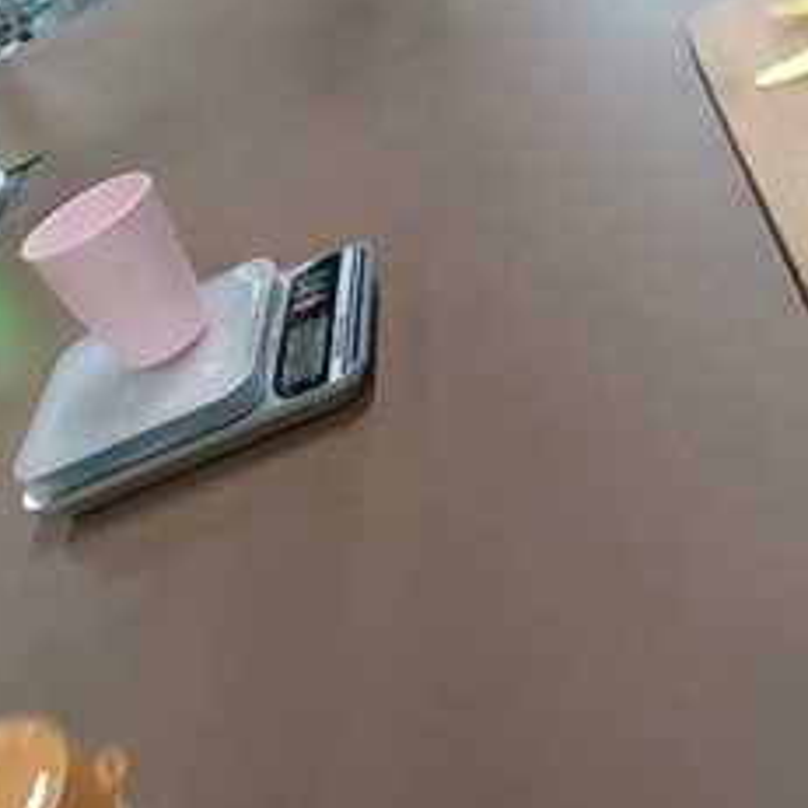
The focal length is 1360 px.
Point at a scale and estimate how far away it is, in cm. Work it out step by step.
Location: (281, 351)
Endpoints: (22, 447), (374, 300)
Apparent size = √((374 − 22)² + (447 − 300)²) = 381 px
Actual size ≈ 20.2 cm
Distance from the camera = focal length × actual size / apparent size = 1360 × 20.2 / 381 = 72.1 cm
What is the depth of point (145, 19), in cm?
160.4
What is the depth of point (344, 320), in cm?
69.6
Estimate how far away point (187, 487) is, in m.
0.68
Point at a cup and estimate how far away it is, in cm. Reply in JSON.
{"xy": [103, 253], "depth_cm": 67.1}
